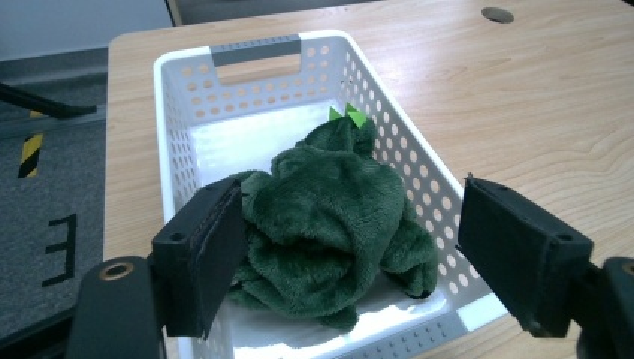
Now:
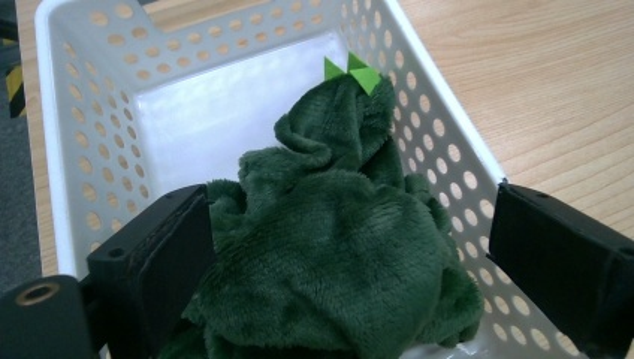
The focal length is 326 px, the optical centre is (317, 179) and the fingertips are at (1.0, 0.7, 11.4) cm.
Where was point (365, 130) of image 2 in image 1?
[357, 150]
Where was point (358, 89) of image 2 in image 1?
[352, 124]
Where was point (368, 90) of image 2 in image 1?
[359, 125]
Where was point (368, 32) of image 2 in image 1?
[359, 93]
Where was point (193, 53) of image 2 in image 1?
[238, 102]
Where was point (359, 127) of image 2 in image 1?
[353, 147]
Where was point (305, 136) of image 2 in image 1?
[317, 147]
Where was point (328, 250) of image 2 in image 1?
[337, 182]
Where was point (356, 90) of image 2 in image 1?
[351, 125]
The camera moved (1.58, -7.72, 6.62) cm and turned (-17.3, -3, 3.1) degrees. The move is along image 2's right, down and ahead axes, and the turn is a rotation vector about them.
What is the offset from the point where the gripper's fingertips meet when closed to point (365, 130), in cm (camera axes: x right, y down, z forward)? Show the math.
Match in image 1: (357, 150)
Lens distortion: small
Without the rotation = (357, 150) rotated by (17.3, 3, -3.1) degrees = (374, 41)
Disparity in y = 41 - 130 = -89 px
Pixels from centre = 41 - 179 = -138 px
Depth = (focal length · move down - pixels from centre · move ahead) / disparity = (326 · (-7.72) - (-138) · 6.62) / (-89) = (-2516.72 - (-913.56)) / (-89) = -1603.16 / (-89) = 18.0 cm
Right of the camera = (x - centre x) · depth / focal length = (365 - 317) · 18.0 / 326 = 2.7 cm
Down from the camera = (y - centre y) · depth / focal length = (130 - 179) · 18.0 / 326 = -2.7 cm
From the fingertips = (right, down, depth) - fingertips = (2.7, -2.7, 18.0) - (1.0, 0.7, 11.4) = (1.7, -3.4, 6.6) cm
Would the fingertips close on that exact spot? no
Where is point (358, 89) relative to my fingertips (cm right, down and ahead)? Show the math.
Match in image 1: (352, 124)
Lens distortion: small
Without the rotation = (352, 124) rotated by (17.3, 3, -3.1) degrees = (368, 10)
Disparity in y = 10 - 89 = -79 px
Pixels from centre = 10 - 179 = -169 px
Depth = (focal length · move down - pixels from centre · move ahead) / disparity = (326 · (-7.72) - (-169) · 6.62) / (-79) = (-2516.72 - (-1118.78)) / (-79) = -1397.94 / (-79) = 17.7 cm
Right of the camera = (x - centre x) · depth / focal length = (358 - 317) · 17.7 / 326 = 2.2 cm
Down from the camera = (y - centre y) · depth / focal length = (89 - 179) · 17.7 / 326 = -4.9 cm
From the fingertips = (right, down, depth) - fingertips = (2.2, -4.9, 17.7) - (1.0, 0.7, 11.4) = (1.2, -5.6, 6.3) cm
Would the fingertips close on that exact spot? no
